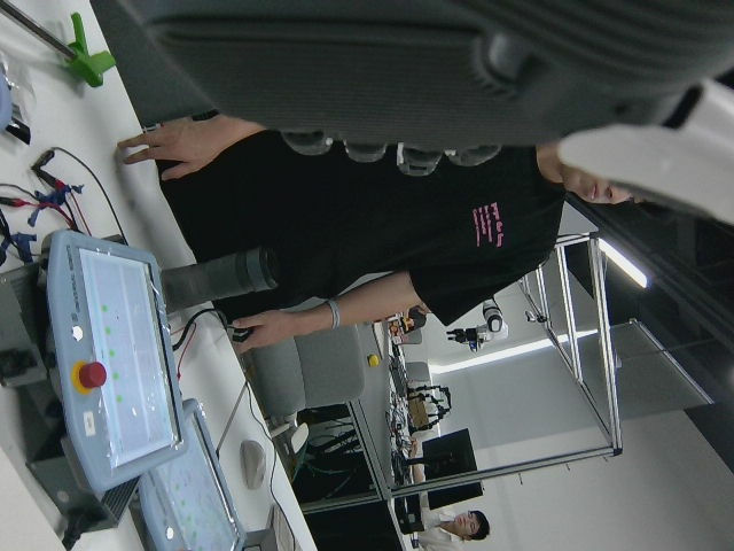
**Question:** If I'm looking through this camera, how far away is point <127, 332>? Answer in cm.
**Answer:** 65.6 cm

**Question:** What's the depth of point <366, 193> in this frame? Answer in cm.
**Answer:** 108.6 cm

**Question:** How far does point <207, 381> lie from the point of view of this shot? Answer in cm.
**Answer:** 101.0 cm

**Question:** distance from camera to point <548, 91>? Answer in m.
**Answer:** 0.072 m

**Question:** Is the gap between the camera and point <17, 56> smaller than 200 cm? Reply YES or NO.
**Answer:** YES

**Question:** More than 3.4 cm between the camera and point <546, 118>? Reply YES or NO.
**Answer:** YES

